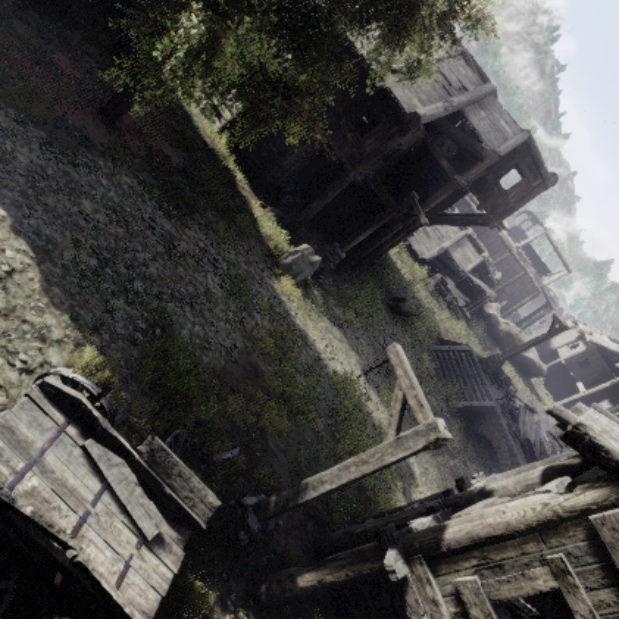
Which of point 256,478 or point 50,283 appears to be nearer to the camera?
point 50,283

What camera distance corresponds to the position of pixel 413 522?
8034 mm

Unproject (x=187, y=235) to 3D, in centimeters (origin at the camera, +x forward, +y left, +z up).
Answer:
(1295, 344, 210)

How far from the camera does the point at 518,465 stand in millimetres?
22276

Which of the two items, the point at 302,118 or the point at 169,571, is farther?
the point at 302,118

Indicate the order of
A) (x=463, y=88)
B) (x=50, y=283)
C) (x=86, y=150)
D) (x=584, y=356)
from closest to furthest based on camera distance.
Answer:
(x=50, y=283)
(x=86, y=150)
(x=463, y=88)
(x=584, y=356)

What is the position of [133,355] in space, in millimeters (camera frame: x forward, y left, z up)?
(8383, 3176, -792)

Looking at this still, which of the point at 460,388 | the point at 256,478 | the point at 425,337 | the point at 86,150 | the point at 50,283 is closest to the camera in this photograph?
the point at 50,283

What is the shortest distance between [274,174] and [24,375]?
1403 cm

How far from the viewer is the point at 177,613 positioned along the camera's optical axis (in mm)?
6692

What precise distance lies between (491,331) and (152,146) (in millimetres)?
35442

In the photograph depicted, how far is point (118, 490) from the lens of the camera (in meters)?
6.10

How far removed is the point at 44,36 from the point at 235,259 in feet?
28.3

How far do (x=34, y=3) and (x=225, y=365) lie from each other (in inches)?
508

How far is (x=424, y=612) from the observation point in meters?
6.80

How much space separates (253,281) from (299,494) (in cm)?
812

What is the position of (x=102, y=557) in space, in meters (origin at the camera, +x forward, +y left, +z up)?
(5.65, 2.45, -2.89)

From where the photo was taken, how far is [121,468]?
20.4 feet

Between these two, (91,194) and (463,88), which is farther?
(463,88)

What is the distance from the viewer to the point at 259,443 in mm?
10644

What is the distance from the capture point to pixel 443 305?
3462cm

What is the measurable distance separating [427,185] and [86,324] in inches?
687

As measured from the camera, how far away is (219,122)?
70.6ft
